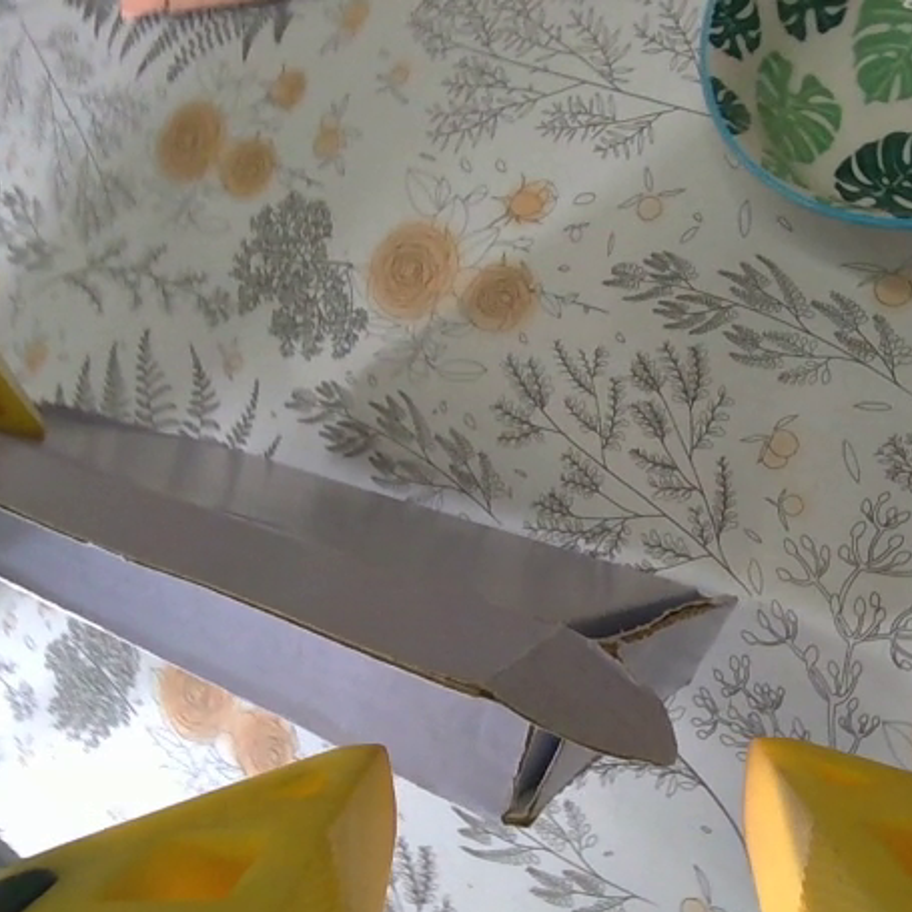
Someone wants to drag the leaf-patterned ceramic bowl near (888, 111) to the paper box near (502, 656). Do they drag it right or left in the picture?
1) right
2) left
2) left
Which vertical direction in the frame gets the leaf-patterned ceramic bowl near (888, 111) over to the paper box near (502, 656)?
1) down
2) up
1) down
Along the camera's depth axis, is the paper box near (502, 656) farther or closer than the leaf-patterned ceramic bowl near (888, 111)?
1) closer
2) farther
1) closer
